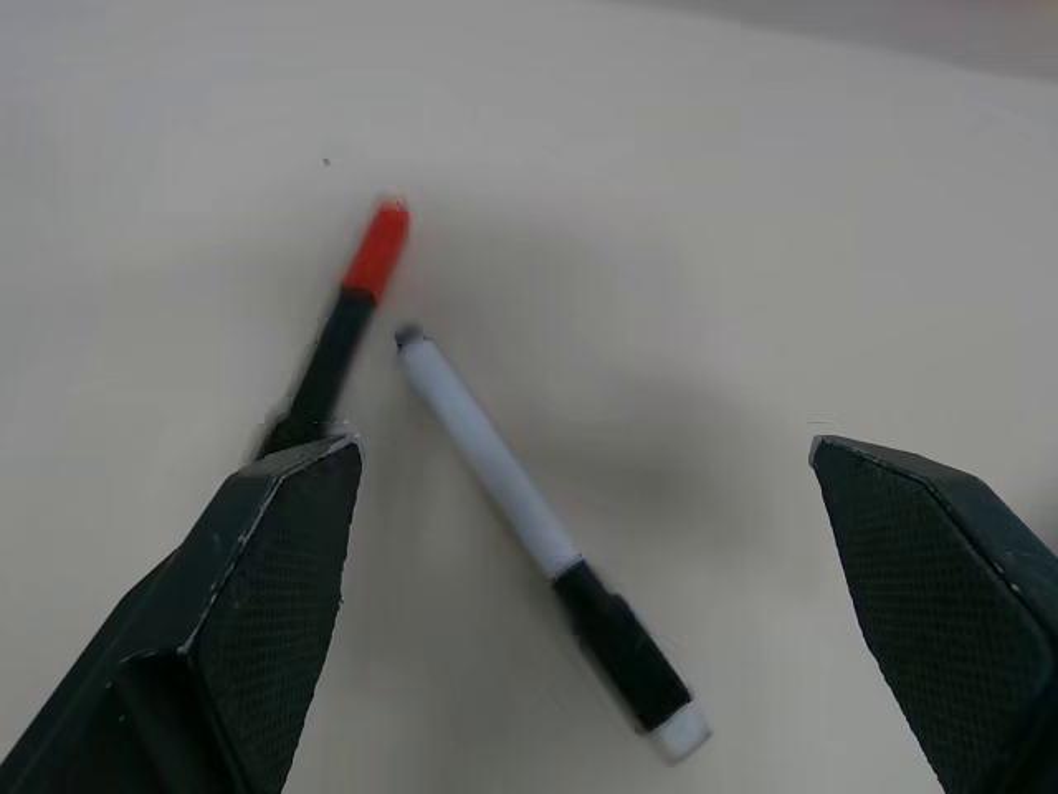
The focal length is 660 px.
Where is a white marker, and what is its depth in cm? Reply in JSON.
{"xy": [607, 627], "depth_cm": 12.7}
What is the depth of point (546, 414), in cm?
15.5
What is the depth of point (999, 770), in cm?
6.1
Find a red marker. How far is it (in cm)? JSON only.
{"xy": [303, 425], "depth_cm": 14.2}
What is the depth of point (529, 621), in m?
0.13
